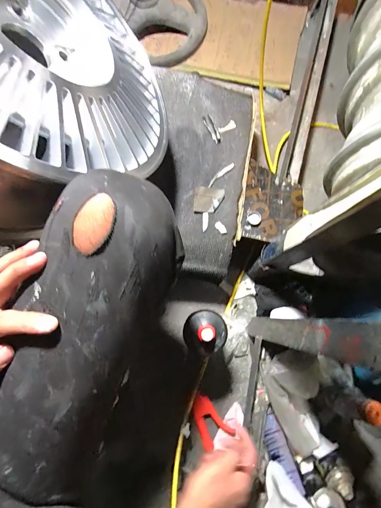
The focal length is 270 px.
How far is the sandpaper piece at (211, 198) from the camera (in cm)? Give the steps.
Edges: (193, 198), (223, 198)
Actual size ≈ 6.6 cm
Size in the image = 223 − 193 = 30 px
Distance = focal length × actual size / size in the image = 270 × 6.6 / 30 = 59.4 cm
